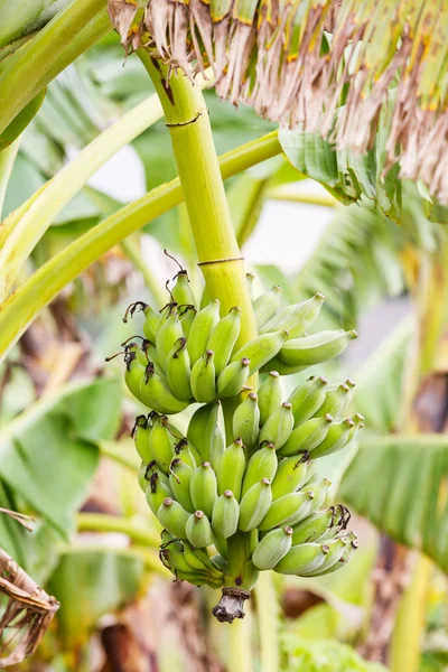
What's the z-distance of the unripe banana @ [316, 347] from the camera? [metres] It's 1.763 m away.
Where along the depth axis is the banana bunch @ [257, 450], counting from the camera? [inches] 68.4 in.
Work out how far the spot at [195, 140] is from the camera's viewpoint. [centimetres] 172.5 cm, roughly.
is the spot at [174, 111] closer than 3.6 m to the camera yes
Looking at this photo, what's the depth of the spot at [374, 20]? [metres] I'd estimate 1.576 m.
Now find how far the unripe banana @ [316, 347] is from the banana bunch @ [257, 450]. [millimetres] About 173 mm, straight-line.
